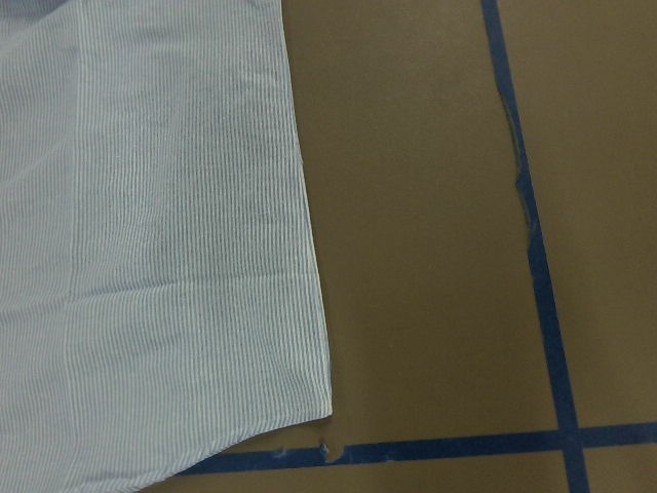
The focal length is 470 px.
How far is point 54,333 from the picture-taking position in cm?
28.7

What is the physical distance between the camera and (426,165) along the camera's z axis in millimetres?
288

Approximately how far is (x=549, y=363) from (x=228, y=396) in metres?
0.176

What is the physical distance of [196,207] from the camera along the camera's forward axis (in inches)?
11.77

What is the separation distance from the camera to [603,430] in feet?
0.791

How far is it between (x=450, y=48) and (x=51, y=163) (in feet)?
0.891

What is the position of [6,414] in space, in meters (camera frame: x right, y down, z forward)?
(-0.189, 0.099, 0.277)

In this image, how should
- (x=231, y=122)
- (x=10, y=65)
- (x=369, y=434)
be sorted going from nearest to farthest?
(x=369, y=434) → (x=231, y=122) → (x=10, y=65)

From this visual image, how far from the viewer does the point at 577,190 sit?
0.270m

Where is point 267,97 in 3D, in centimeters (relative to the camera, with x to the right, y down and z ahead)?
(-4.1, -9.6, 30.9)

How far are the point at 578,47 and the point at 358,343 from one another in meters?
0.223

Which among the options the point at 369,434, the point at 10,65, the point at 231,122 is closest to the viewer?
the point at 369,434

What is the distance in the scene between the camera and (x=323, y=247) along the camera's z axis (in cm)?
28.5

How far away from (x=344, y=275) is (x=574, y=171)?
14.5 cm

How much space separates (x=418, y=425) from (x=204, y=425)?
11.7cm

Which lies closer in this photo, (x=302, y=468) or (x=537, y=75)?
(x=302, y=468)

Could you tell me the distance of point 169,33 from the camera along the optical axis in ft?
1.092

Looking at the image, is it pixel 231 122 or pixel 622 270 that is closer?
pixel 622 270

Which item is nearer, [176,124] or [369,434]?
[369,434]

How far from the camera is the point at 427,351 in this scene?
264 mm

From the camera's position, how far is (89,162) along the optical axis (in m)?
0.315

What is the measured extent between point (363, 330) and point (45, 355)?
19.1 centimetres

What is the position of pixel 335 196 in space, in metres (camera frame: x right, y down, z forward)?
(0.003, -0.030, 0.291)
